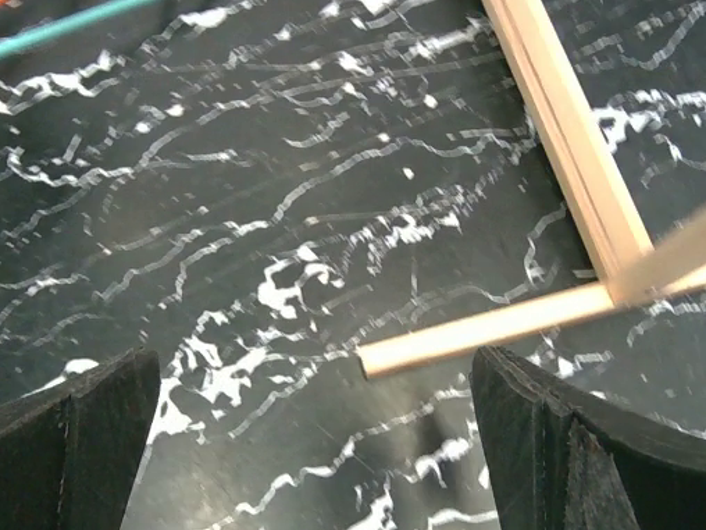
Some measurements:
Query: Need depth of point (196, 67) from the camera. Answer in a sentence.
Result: The picture puts point (196, 67) at a depth of 34.5 centimeters.
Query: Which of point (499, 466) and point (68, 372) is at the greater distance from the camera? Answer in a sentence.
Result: Measured from the camera, the farther of point (499, 466) and point (68, 372) is point (68, 372).
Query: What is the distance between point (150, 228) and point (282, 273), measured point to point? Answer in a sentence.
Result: Point (150, 228) and point (282, 273) sit about 8.2 centimeters from each other.
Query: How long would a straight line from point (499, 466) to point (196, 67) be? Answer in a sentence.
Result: The distance of point (499, 466) from point (196, 67) is about 30.7 centimeters.
